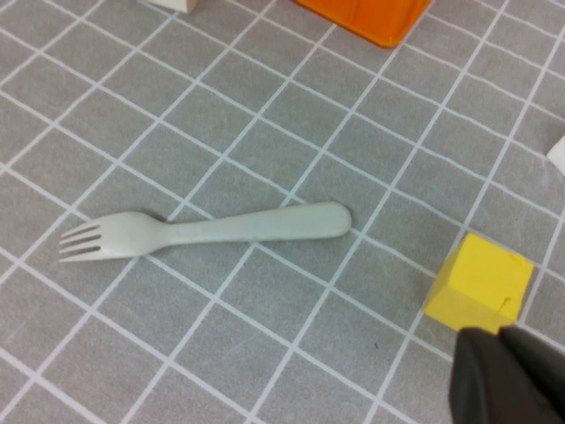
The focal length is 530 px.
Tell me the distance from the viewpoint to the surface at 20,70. 33.6cm.
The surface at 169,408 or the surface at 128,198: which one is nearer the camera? The surface at 169,408.
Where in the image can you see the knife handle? I can't spot any knife handle.
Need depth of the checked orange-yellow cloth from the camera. No checked orange-yellow cloth in view, so I can't say.
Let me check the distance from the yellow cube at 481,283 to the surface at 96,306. 18.8cm.
